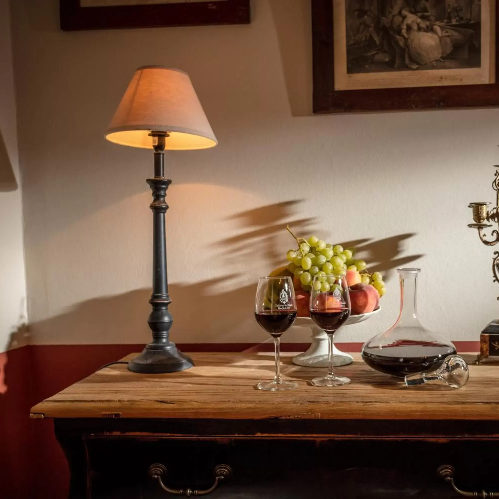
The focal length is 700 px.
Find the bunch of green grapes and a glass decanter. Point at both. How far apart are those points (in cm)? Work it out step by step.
Bunch of green grapes: at (320, 259), depth ≈ 143.2 cm
Glass decanter: at (407, 338), depth ≈ 131.9 cm
Offset in the image plane ≈ 21.9 cm
Depth offset = 143.2 - 131.9 = 11.3 cm
Straight-line distance = √(offset in the image plane² + depth offset²) = √(21.9² + 11.3²) = 24.6 cm
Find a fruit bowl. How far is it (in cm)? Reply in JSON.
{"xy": [321, 342], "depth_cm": 143.2}
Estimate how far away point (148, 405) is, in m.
1.19
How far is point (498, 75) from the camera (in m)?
1.54
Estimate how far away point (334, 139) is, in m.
1.59
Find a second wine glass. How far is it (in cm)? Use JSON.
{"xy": [276, 320], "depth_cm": 122.7}
